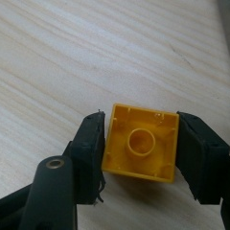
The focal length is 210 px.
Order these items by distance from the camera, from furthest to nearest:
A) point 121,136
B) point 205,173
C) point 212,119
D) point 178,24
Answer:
point 178,24 > point 212,119 > point 121,136 > point 205,173

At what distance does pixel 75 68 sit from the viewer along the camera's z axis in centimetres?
13.2

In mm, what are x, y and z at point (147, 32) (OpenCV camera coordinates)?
(22, -56, 140)

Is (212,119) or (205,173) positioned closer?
(205,173)

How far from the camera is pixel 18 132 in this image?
0.12 m

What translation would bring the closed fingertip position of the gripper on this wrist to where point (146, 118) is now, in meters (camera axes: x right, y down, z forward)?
(0.001, -0.005, -0.023)

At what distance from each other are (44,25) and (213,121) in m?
0.12

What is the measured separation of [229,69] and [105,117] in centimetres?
8.5

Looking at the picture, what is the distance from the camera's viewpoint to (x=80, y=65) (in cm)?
13.2

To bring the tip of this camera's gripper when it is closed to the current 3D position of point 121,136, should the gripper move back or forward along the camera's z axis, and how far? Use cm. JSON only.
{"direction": "back", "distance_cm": 2.1}

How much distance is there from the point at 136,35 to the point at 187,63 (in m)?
0.04

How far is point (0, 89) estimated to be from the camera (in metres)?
0.13

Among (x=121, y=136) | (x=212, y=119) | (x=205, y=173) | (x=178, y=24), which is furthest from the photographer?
(x=178, y=24)

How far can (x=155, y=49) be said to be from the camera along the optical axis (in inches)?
5.33

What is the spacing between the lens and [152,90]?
0.13m

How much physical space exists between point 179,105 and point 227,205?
67 millimetres

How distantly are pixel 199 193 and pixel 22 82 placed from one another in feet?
0.37

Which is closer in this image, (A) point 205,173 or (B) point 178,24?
(A) point 205,173

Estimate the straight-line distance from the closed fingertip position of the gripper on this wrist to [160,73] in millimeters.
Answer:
41

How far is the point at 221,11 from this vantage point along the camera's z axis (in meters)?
0.14

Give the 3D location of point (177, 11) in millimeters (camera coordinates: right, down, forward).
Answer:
(44, -73, 145)

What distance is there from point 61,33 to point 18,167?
89mm

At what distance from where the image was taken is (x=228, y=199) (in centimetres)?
6.6

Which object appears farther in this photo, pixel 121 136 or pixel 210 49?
pixel 210 49

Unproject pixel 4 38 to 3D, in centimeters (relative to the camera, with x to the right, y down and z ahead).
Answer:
(-7.3, -5.0, 13.9)

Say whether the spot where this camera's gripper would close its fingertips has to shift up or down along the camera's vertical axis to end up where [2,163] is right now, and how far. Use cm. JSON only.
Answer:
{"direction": "down", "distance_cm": 2.0}

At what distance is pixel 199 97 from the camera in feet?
0.41
